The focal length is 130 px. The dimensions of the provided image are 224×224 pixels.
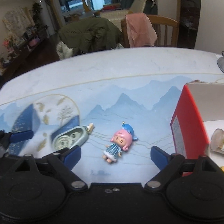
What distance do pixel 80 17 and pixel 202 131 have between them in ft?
12.030

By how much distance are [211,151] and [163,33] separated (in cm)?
103.0

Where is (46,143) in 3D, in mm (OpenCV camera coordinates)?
(-151, 70, 261)

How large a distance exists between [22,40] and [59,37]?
271.8 centimetres

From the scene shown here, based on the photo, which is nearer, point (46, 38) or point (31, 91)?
point (31, 91)

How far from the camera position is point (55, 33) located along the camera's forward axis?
3.571 m

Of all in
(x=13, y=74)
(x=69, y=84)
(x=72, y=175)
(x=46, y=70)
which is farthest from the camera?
(x=13, y=74)

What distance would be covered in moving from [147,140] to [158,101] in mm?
100

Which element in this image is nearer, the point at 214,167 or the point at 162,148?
the point at 214,167

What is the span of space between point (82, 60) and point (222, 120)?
1.594 ft

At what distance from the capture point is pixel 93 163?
22.1cm

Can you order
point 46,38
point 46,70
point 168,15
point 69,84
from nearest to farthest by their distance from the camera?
point 69,84 → point 46,70 → point 168,15 → point 46,38

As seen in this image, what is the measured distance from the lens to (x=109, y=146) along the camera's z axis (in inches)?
9.21

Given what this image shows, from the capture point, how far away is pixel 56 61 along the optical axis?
2.115 metres

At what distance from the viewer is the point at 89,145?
24.4 cm

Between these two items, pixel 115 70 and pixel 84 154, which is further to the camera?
pixel 115 70

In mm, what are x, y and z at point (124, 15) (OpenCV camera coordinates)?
(207, -1783, 1856)

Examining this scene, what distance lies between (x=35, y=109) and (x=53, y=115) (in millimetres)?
85

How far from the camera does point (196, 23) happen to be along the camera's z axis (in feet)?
6.571

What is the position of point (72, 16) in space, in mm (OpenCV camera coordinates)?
(-946, -2253, 2312)

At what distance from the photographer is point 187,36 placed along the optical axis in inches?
87.53

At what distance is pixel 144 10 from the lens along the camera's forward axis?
1339 mm

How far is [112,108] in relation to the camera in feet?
0.953
